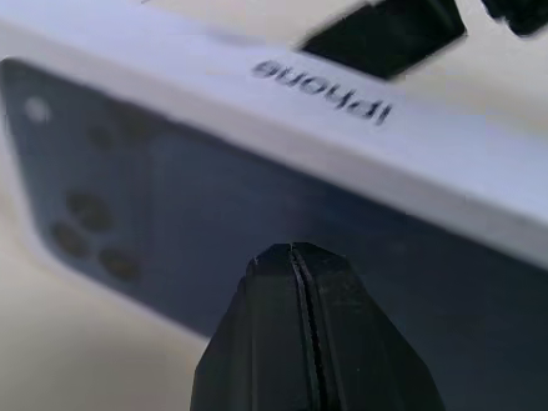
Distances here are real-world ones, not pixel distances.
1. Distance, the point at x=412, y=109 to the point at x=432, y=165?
The vector from the point at x=412, y=109 to the point at x=432, y=165 has a length of 1.7cm.
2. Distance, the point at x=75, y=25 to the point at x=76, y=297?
The vector from the point at x=75, y=25 to the point at x=76, y=297 has a length of 8.9cm.
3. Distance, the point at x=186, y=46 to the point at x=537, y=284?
The vector from the point at x=186, y=46 to the point at x=537, y=284 has a length of 8.3cm.
